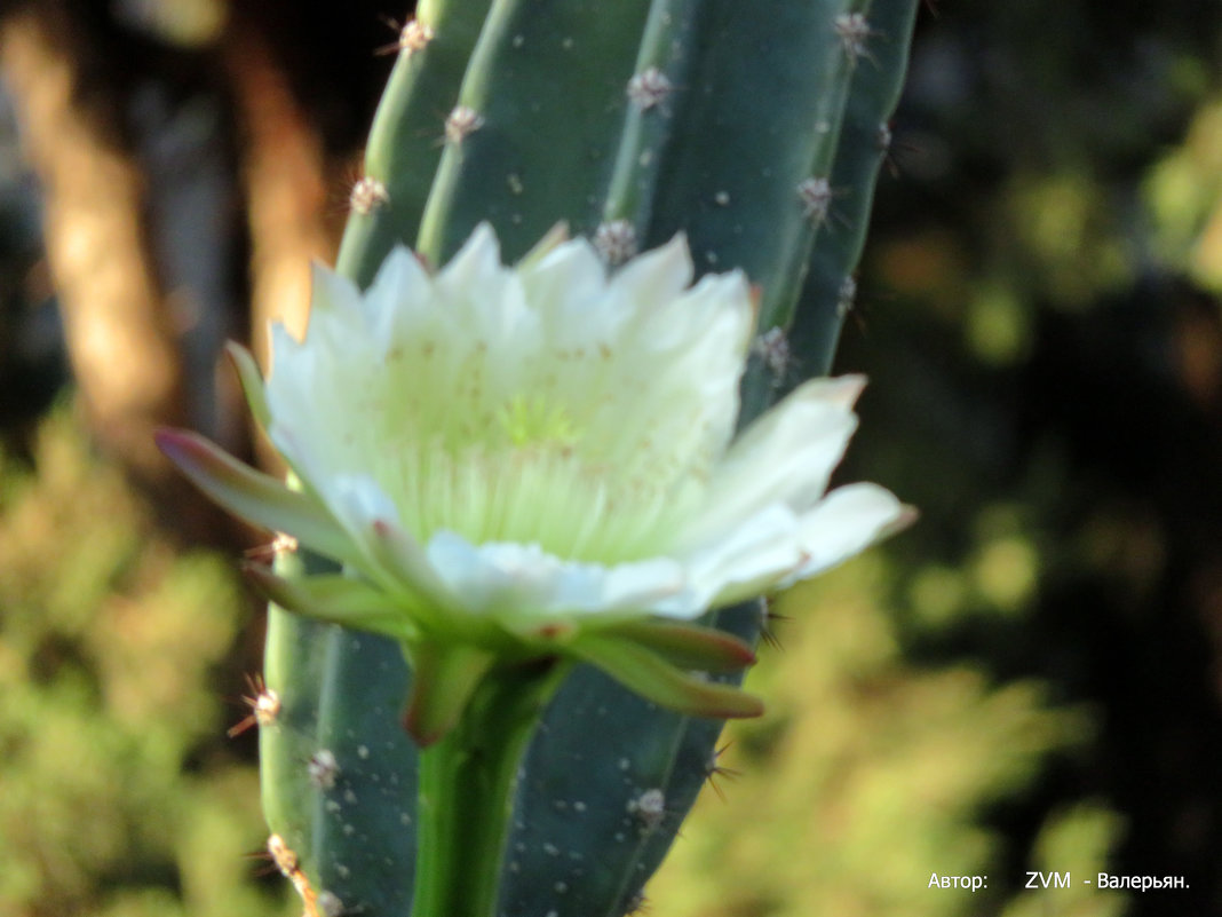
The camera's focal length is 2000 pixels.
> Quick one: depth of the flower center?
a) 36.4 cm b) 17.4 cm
a
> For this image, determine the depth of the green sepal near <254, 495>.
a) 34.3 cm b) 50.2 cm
a
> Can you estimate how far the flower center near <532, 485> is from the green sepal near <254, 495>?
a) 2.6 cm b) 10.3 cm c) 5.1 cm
c
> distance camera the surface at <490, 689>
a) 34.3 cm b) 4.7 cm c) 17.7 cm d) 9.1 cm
a
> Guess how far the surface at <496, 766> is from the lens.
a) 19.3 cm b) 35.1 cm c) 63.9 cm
b
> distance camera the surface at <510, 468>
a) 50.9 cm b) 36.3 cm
b
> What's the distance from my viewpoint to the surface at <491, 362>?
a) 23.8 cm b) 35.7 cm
b
